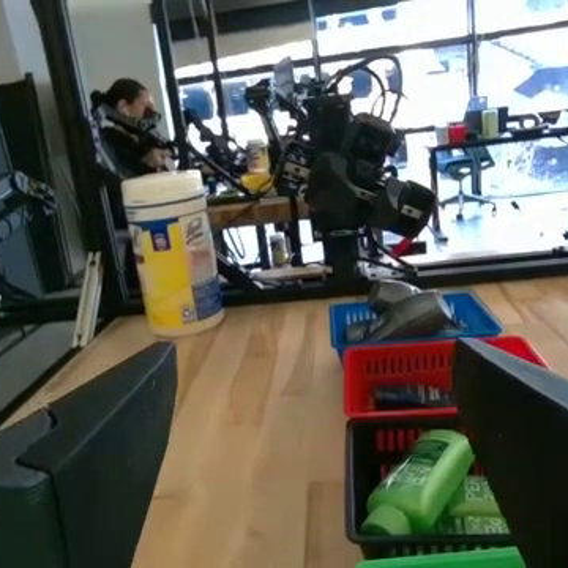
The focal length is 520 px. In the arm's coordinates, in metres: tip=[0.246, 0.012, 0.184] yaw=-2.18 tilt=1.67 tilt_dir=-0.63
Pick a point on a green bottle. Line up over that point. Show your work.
Green bottle: pixel (422, 472)
Where the gripper would land: below the image
Offset right in the image ≈ 0.051 m
Offset up in the image ≈ 0.151 m
Image right, in the arm's axes = (cos(yaw), sin(yaw)) = (cos(-2.18), sin(-2.18)) = (-0.572, -0.820)
Image up, in the arm's axes = (-sin(yaw), cos(yaw)) = (0.820, -0.572)
Move = offset right × image right + offset up × image up = 0.051 × (-0.572, -0.820) + 0.151 × (0.820, -0.572) = (0.095, -0.128) m
New position = tip + move = (0.246, 0.012) + (0.095, -0.128) = (0.341, -0.116) m
Distance to move = √(0.095² + (-0.128)²) = 0.159 m
Lined up before the move (within 0.02 m)? 0.159 ≥ 0.02, so no
